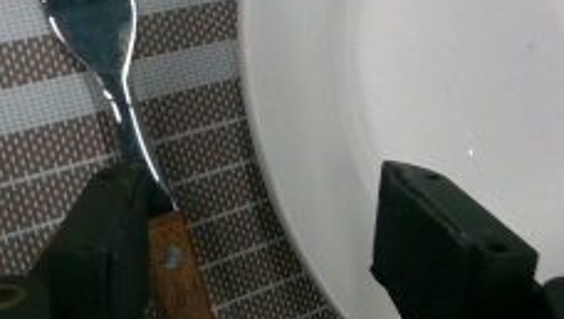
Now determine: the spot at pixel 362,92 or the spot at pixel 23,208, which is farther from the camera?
The spot at pixel 362,92

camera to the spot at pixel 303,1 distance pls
13.5 cm

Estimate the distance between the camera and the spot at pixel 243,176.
16.1 cm

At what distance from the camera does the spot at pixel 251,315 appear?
16.0 cm

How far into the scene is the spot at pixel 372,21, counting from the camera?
17.1 cm

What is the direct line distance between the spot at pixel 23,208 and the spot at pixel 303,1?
8.8 cm

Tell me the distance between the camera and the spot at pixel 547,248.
19.3 cm

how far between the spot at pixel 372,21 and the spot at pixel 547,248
9.8 cm

